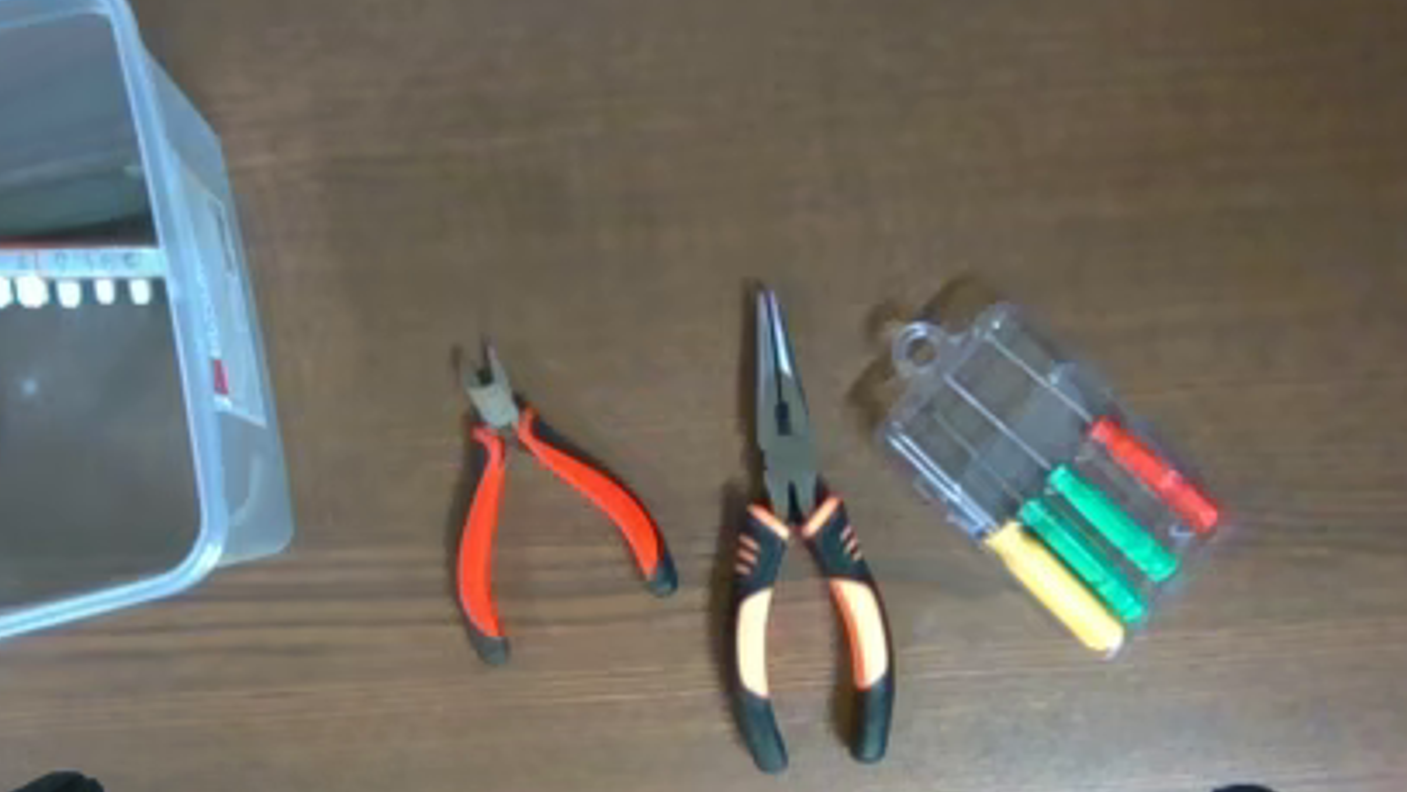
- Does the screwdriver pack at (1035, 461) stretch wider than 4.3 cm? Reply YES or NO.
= YES
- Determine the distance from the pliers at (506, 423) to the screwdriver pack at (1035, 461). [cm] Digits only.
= 19.0
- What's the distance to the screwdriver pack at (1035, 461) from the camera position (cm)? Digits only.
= 40.2
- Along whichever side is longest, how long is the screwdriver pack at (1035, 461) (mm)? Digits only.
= 134
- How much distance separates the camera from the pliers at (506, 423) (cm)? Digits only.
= 40.4
